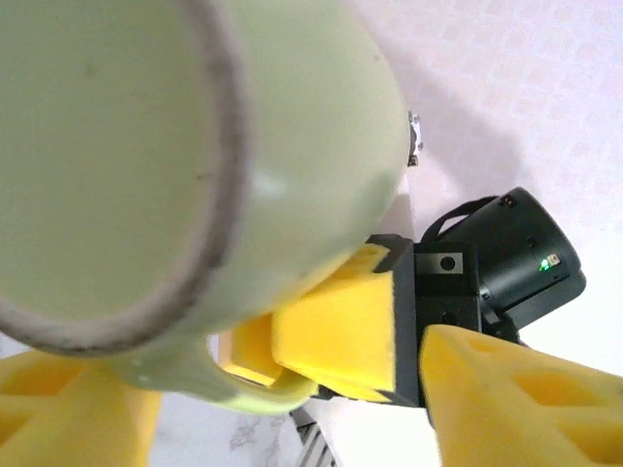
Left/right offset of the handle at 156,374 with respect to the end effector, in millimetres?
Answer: left by 25mm
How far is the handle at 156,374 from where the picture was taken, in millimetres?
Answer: ~72mm
